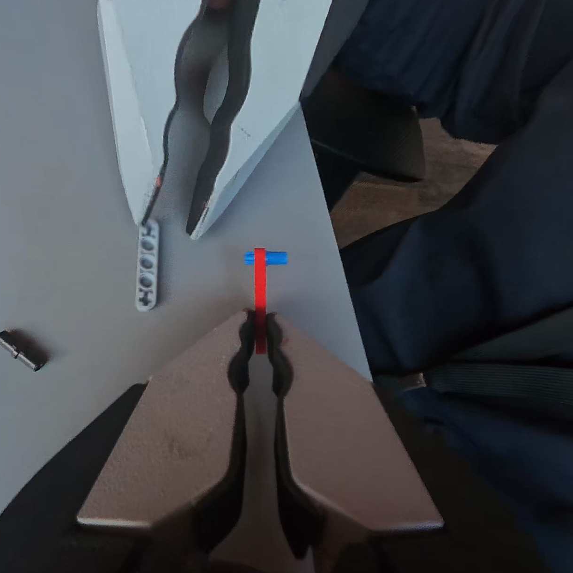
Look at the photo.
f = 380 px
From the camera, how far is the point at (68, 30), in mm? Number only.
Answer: 182
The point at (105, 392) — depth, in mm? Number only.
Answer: 127
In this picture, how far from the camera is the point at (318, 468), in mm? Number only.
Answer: 69
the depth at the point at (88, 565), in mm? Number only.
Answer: 50
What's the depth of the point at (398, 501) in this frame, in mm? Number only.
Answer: 64
